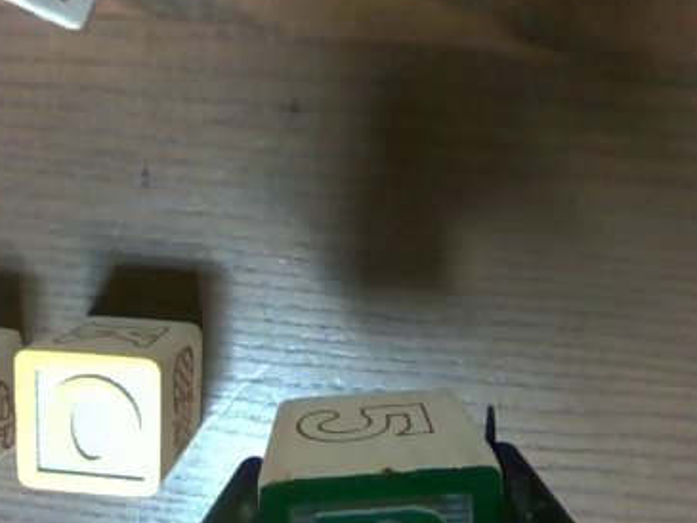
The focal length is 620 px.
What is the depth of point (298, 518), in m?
0.075
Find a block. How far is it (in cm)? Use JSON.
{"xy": [380, 476], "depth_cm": 7.4}
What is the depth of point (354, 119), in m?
0.142
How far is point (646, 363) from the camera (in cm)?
15.1
